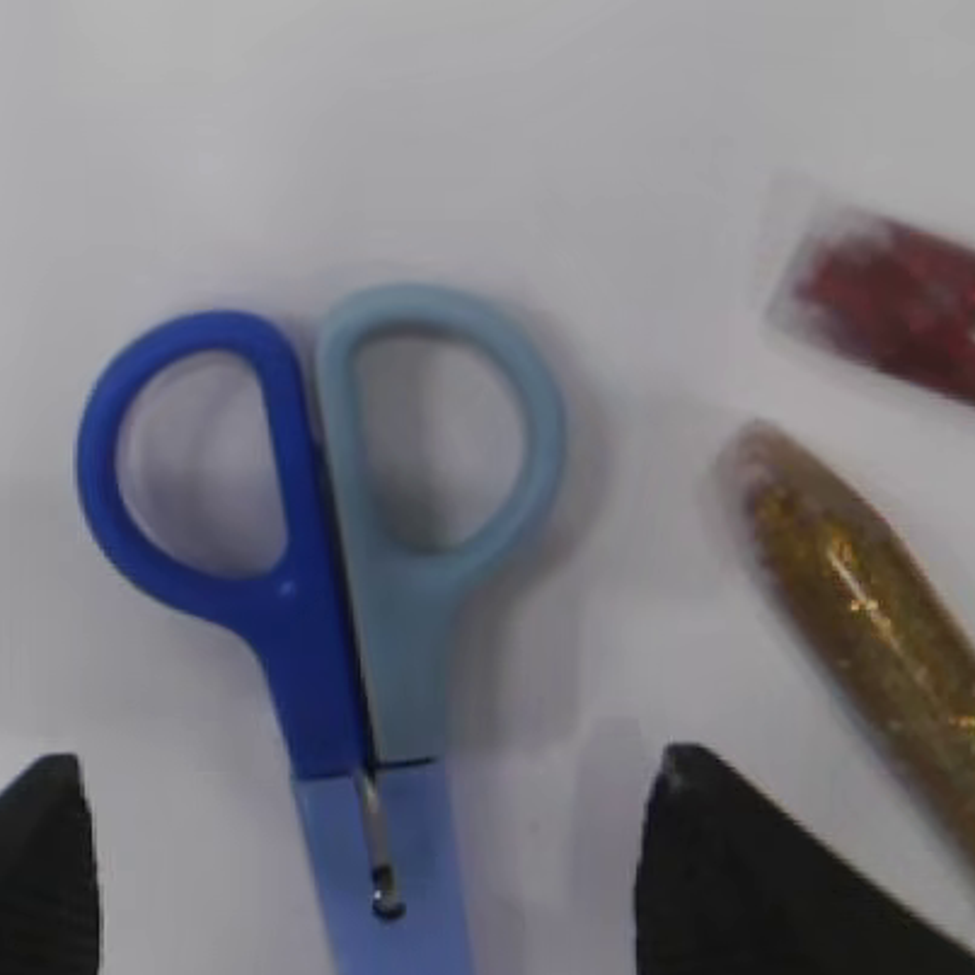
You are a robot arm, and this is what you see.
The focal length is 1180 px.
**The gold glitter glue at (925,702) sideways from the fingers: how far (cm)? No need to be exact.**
Right 6 cm

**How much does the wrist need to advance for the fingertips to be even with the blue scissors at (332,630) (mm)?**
19 mm

